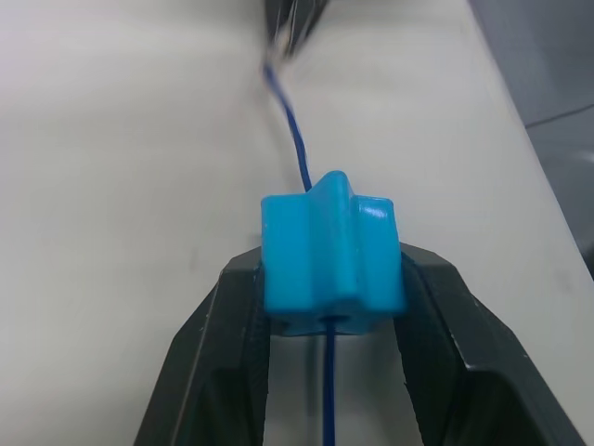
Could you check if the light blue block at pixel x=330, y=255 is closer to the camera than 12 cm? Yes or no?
Yes.
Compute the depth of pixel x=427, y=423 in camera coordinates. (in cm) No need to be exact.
It's 7 cm away.
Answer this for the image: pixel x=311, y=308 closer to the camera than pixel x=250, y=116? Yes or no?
Yes.
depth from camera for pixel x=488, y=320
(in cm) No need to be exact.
6 cm.
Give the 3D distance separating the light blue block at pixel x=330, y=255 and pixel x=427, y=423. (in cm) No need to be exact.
Looks like 4 cm.
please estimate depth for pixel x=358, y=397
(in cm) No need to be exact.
Close to 9 cm.
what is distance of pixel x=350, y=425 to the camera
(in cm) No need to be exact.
Close to 9 cm.
